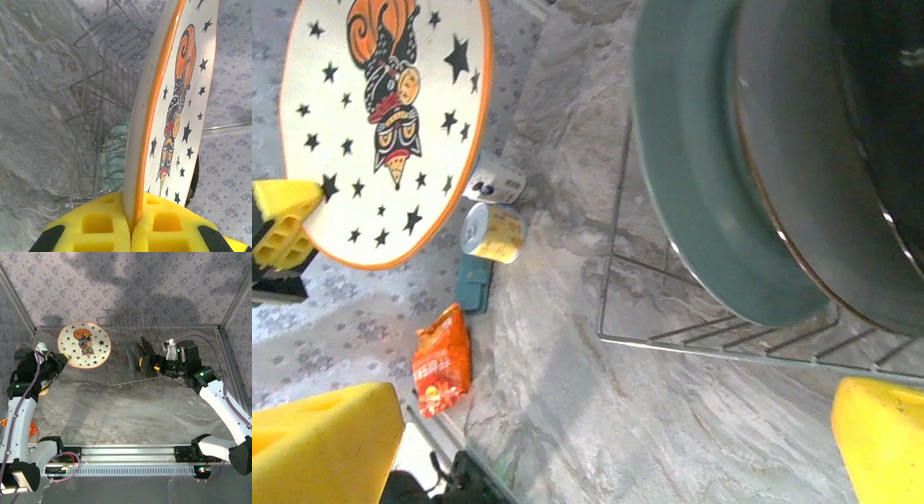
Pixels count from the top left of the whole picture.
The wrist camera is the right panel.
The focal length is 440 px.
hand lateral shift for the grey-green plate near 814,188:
7.9 centimetres right
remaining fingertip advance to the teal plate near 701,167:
12.2 centimetres
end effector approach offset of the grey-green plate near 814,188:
9.5 centimetres
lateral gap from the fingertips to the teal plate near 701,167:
3.9 centimetres right
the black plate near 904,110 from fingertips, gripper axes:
9.4 centimetres right, then 4.8 centimetres up, then 7.5 centimetres forward
